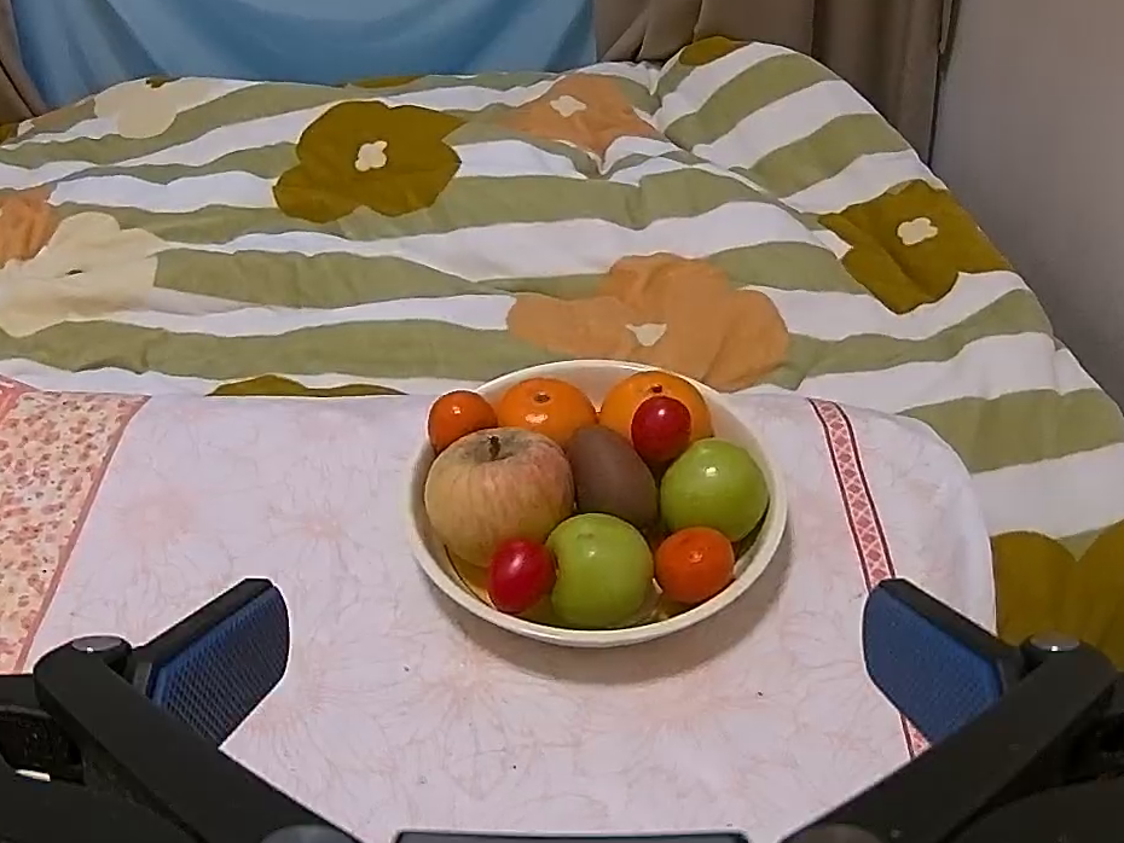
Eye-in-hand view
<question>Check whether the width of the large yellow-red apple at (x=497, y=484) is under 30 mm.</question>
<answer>No</answer>
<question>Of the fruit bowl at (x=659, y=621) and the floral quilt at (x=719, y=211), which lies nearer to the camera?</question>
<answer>The fruit bowl</answer>
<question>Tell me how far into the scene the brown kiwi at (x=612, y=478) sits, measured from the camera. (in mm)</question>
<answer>445 mm</answer>
